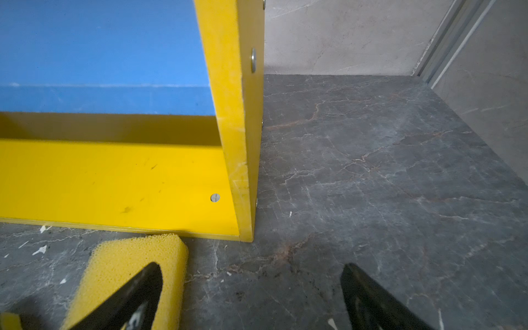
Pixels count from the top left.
> Move the jaws to point at the blue board at 96,56: how far each way?
Needs 8 centimetres to the left and 9 centimetres up to point at the blue board at 96,56.
> Which direction and how far sideways to align the fingertips with the plain yellow sponge at 120,257?
Estimate: 11 centimetres to the left.
> fingertips to the blue board at 96,56, forward component along the approach axis only?
Estimated 4 centimetres.
> Tell me the distance from the viewpoint to the plain yellow sponge at 120,257.
The plain yellow sponge at 120,257 sits about 15 centimetres away.
